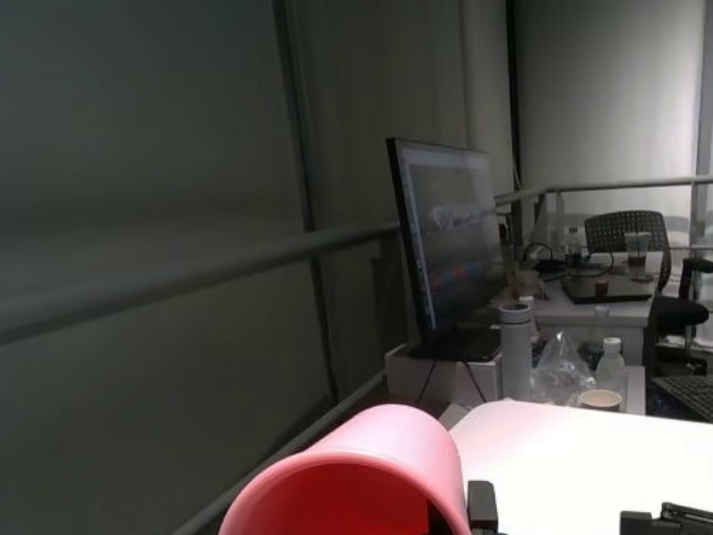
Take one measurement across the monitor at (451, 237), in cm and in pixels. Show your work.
Physical span: about 36.1 cm
Endpoints: (436, 145), (465, 316)
Span in the image = sqrt((465 - 436)^2 + (316 - 145)^2) = 173 px
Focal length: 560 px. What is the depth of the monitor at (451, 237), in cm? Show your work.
Distance = focal length * physical span / span in the image = 560 * 36.1 / 173 = 116.9 cm
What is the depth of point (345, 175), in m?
1.415
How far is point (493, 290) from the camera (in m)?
1.453
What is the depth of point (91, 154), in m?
0.798
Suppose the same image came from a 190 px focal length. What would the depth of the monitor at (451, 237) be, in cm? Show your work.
Distance = focal length * physical span / span in the image = 190 * 36.1 / 173 = 39.6 cm
